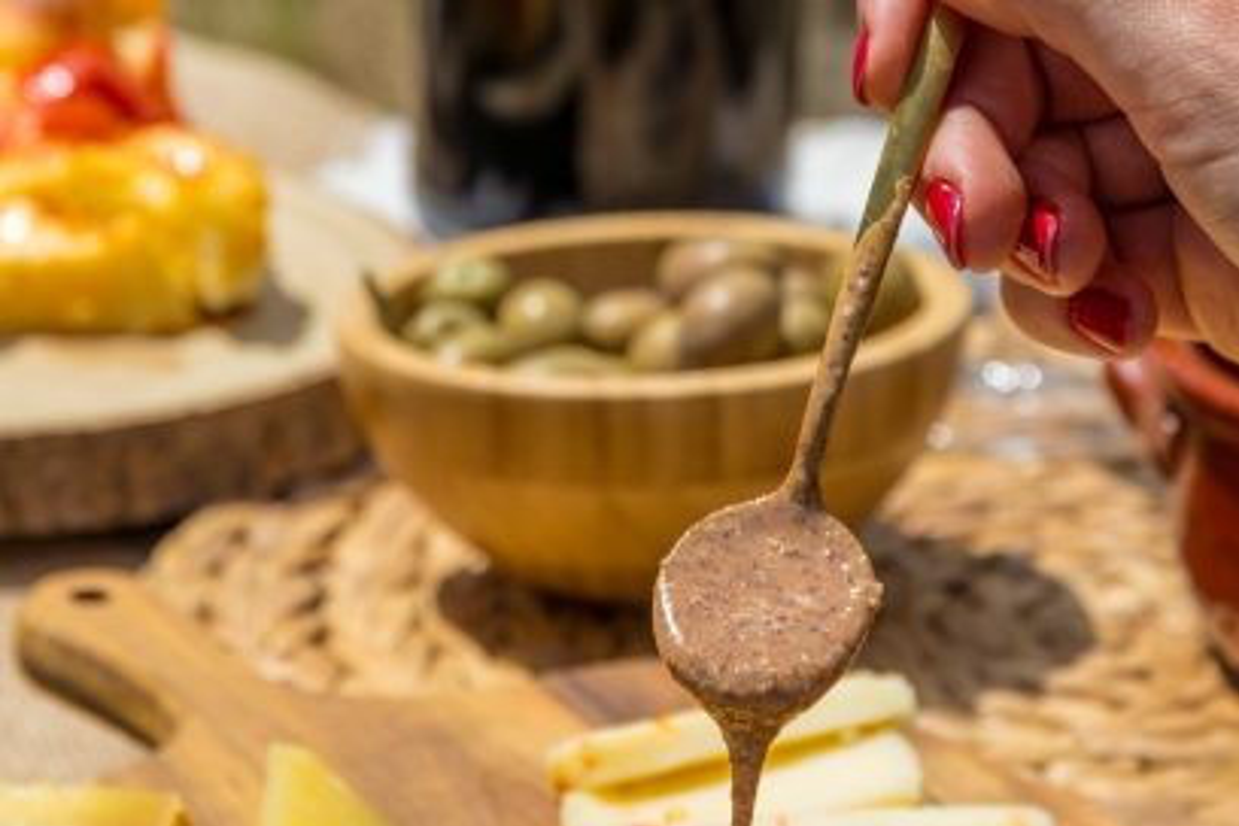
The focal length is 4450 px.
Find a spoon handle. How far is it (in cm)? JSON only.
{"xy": [876, 241], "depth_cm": 65.5}
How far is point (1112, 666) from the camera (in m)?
0.92
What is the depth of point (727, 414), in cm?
88.1
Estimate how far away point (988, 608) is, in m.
0.96
